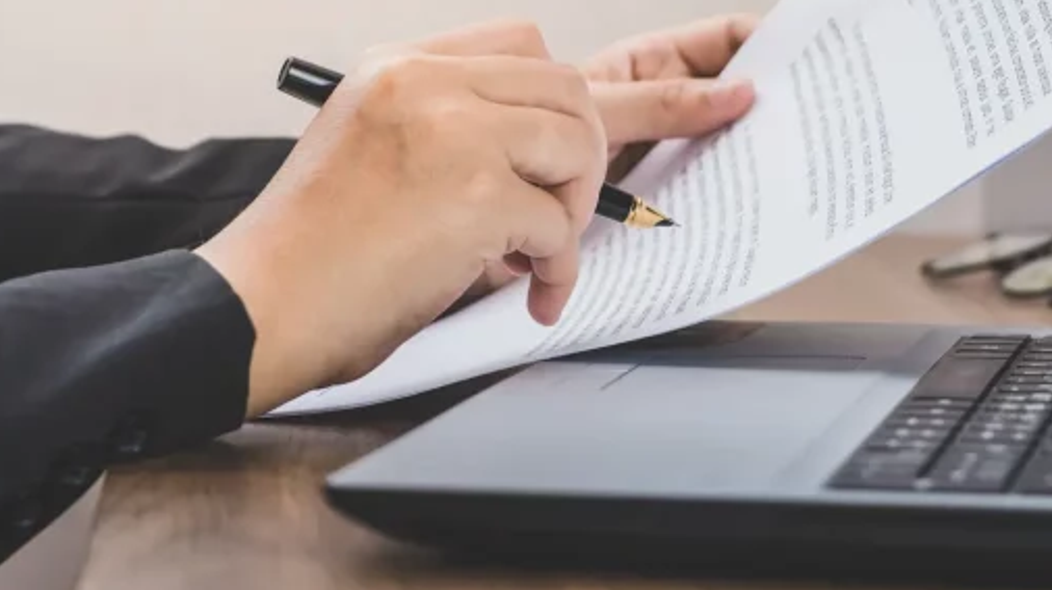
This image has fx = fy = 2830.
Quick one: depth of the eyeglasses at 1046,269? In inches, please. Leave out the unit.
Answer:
37.9
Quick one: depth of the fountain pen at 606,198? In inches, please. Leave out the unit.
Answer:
31.8
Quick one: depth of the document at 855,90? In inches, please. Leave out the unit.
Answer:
32.1
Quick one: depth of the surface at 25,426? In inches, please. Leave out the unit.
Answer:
26.0
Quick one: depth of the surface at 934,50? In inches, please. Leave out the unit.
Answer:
31.0
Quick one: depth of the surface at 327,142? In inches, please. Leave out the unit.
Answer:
29.1
